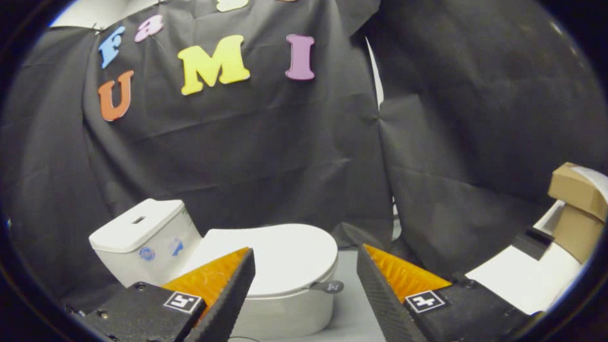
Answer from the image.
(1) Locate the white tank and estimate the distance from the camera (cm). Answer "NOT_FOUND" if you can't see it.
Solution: (143, 238), 39.0 cm
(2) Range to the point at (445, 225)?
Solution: 57.0 cm.
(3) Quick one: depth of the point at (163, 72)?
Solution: 86.2 cm.
